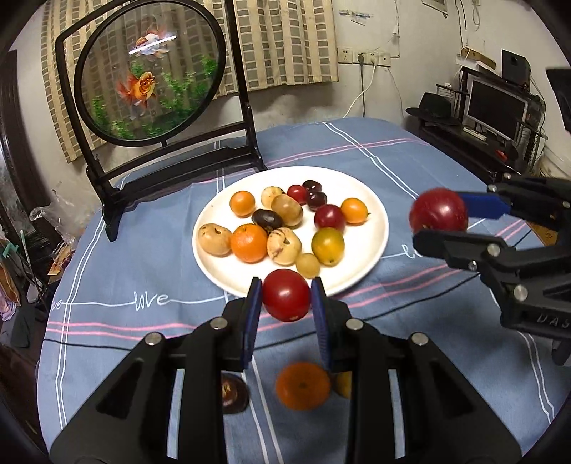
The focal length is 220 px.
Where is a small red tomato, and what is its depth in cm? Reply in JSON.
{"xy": [286, 300], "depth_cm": 11.3}
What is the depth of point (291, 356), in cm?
17.9
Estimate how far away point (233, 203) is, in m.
0.311
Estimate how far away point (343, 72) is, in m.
0.881
